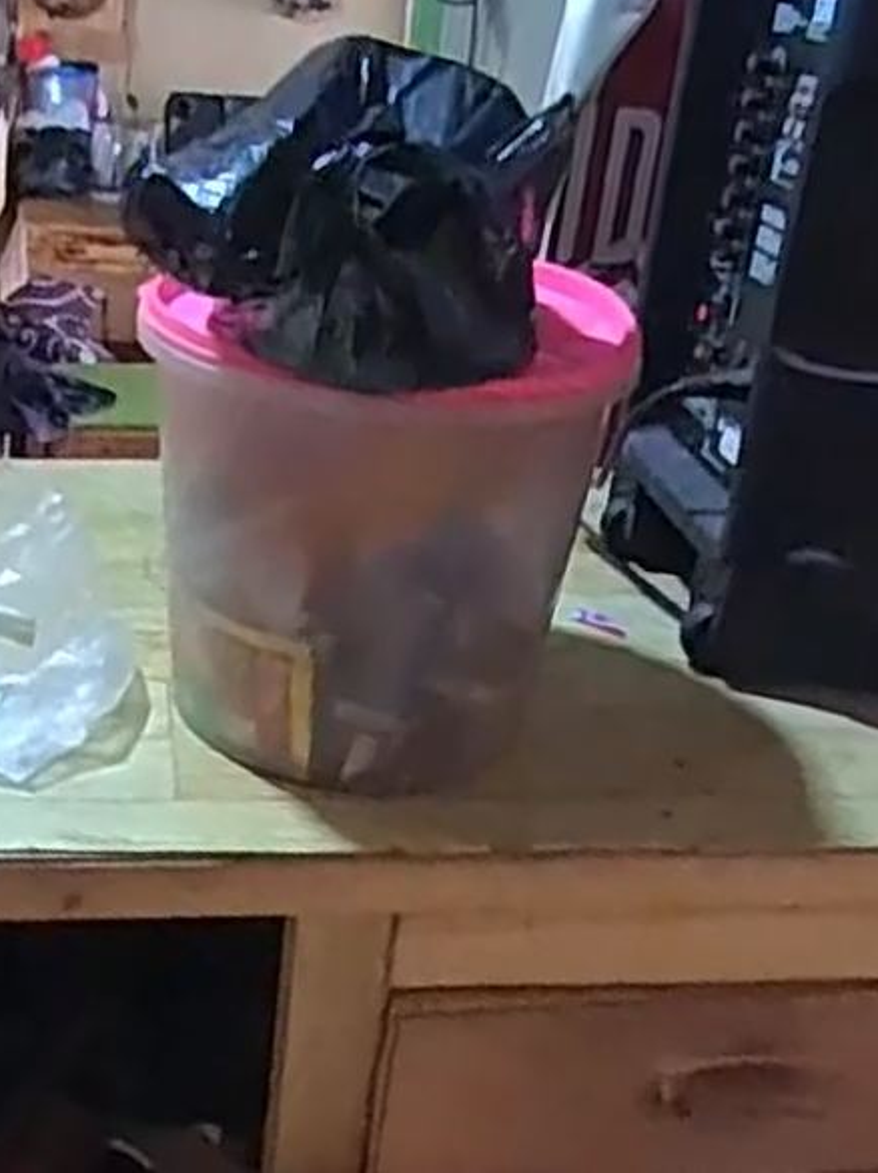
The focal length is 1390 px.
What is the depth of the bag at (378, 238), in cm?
62.0
